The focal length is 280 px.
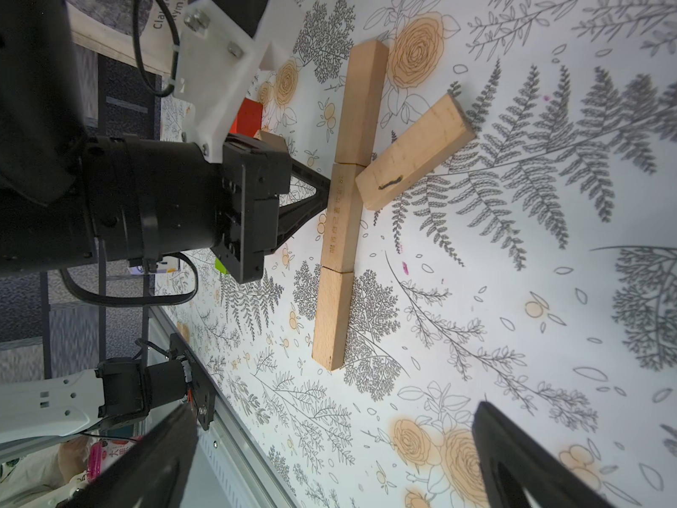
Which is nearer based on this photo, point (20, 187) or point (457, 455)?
point (20, 187)

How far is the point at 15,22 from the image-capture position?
75 millimetres

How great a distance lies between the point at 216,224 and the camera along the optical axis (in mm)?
156

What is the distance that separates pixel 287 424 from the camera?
294mm

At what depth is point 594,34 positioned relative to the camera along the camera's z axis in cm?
12.6

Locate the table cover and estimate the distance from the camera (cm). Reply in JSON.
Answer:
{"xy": [580, 308], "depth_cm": 13.1}

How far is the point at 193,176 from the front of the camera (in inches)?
5.57

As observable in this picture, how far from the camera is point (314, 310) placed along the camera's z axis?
0.853 feet

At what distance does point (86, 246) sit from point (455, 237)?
188 millimetres

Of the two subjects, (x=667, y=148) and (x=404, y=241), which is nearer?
(x=667, y=148)

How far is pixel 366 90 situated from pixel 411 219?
0.286 feet

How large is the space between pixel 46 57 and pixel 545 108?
0.644ft

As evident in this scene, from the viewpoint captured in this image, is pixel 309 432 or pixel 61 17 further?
pixel 309 432

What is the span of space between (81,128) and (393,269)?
177 millimetres

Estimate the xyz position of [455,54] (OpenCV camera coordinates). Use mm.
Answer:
(68, -107, 167)

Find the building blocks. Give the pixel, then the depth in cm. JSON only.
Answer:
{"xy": [359, 100], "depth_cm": 19.9}

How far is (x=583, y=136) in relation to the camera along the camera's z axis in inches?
5.10

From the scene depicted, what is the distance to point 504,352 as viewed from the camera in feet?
0.50

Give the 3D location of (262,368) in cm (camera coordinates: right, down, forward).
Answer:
(-8.9, 12.5, 32.8)
